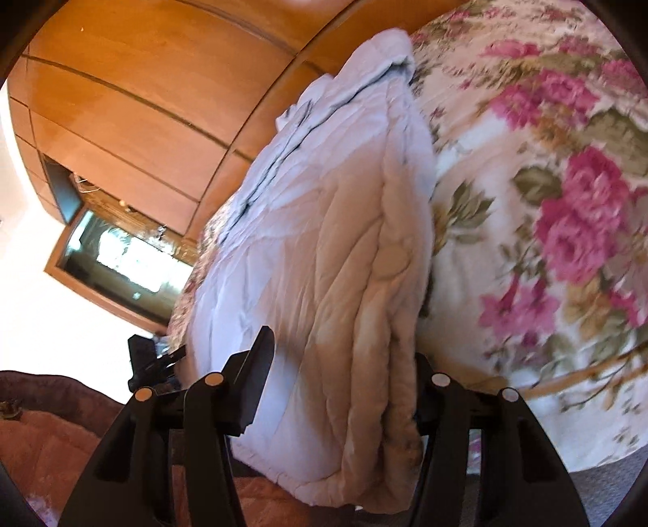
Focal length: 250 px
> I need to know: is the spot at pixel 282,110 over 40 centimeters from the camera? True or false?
true
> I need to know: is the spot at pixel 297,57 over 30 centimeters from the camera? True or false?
true
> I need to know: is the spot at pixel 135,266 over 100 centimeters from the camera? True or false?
true
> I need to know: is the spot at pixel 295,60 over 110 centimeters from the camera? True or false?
false
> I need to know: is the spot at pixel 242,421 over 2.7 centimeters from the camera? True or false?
true
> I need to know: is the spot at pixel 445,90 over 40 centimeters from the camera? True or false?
false
